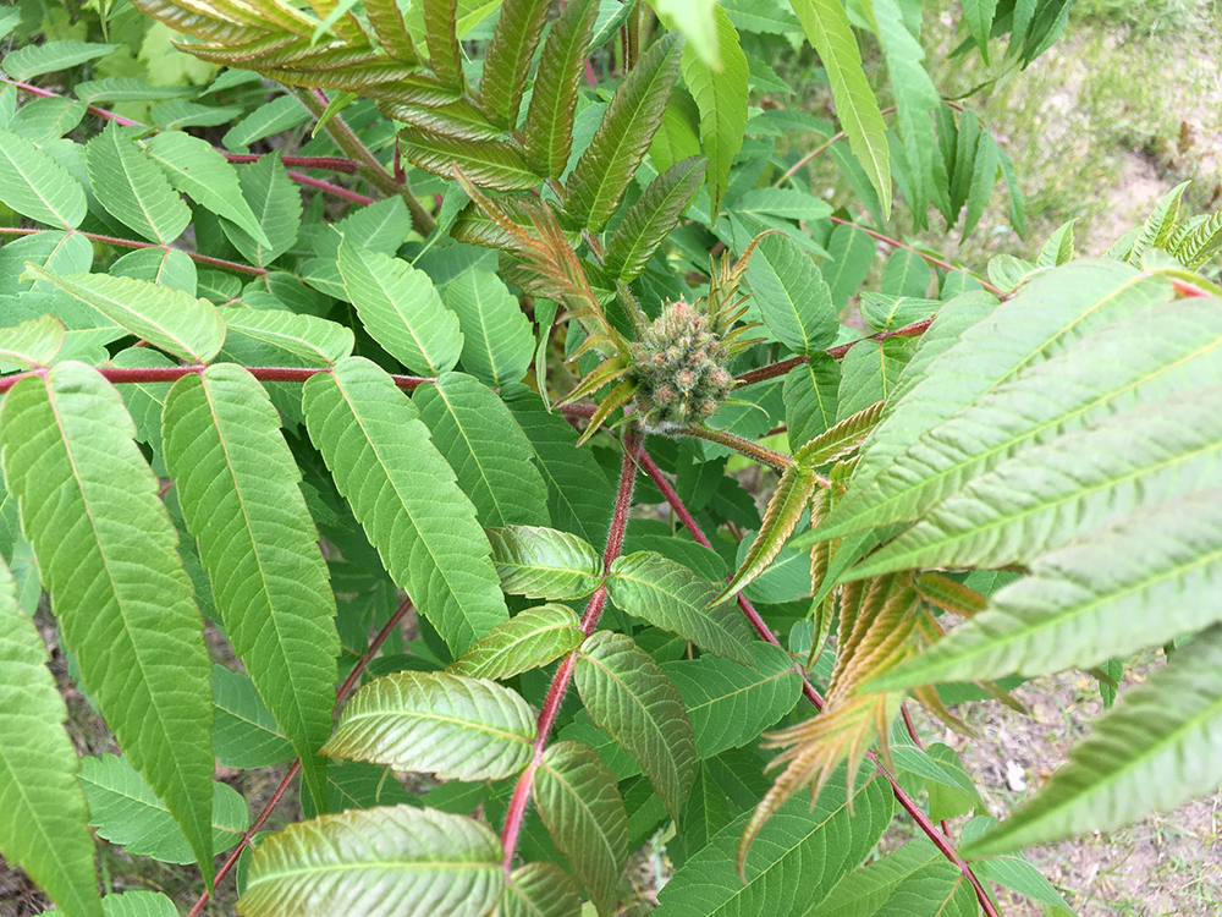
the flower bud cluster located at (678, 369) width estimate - 27 millimetres
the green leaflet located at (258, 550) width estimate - 25 millimetres
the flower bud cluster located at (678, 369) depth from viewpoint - 262 millimetres
